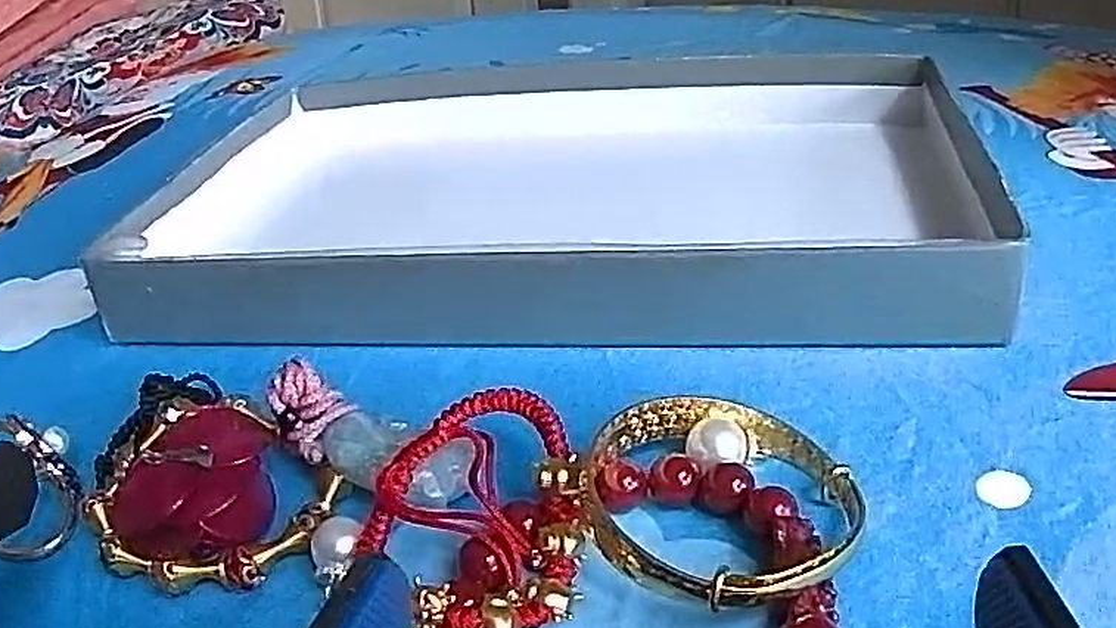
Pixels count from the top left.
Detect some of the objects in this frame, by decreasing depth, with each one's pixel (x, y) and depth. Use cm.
gray shallow box: [723, 199]; 31.9 cm
gold bangle: [639, 425]; 20.1 cm
gold bangle: [243, 568]; 17.6 cm

